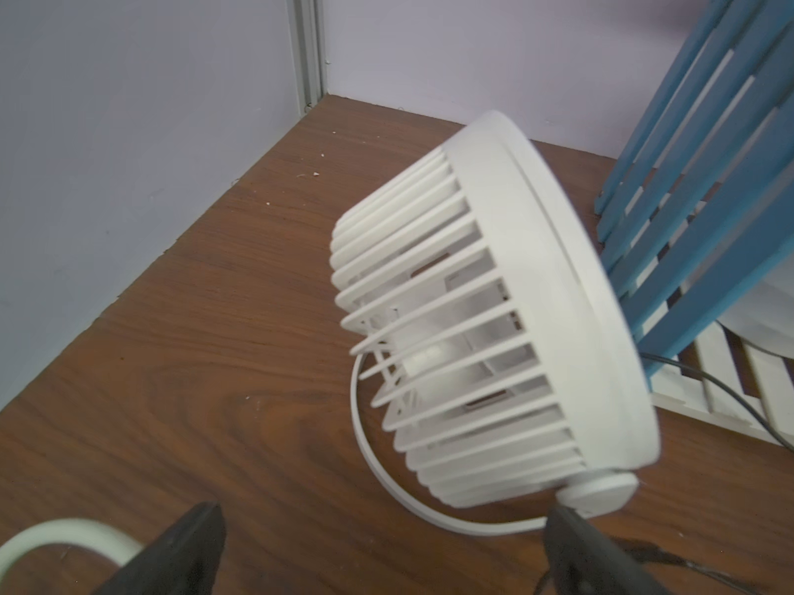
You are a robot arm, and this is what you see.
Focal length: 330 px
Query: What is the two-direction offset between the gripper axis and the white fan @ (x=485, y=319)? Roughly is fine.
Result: 3cm to the right and 4cm up.
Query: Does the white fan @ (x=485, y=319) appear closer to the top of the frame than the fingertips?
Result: Yes.
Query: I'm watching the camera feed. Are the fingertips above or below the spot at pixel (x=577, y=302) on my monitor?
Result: Below.
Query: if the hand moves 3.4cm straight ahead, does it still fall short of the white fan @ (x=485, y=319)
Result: no
